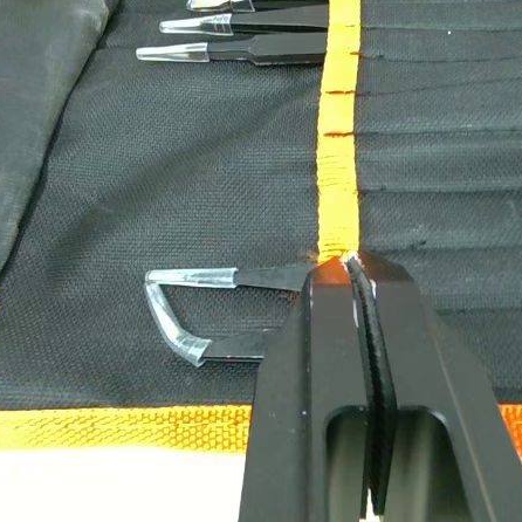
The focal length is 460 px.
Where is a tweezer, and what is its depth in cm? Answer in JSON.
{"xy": [299, 47], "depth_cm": 13.9}
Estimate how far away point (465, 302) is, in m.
0.10
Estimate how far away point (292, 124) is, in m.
0.13
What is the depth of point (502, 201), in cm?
11.1
